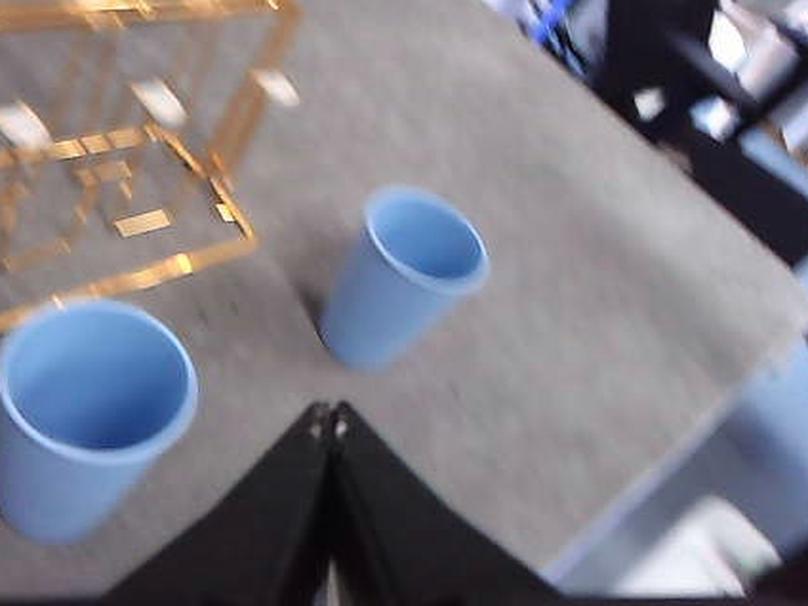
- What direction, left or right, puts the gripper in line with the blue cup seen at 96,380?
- left
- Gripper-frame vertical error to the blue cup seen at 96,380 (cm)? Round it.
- 14 centimeters down
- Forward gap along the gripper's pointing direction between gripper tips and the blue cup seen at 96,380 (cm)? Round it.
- approx. 26 centimeters
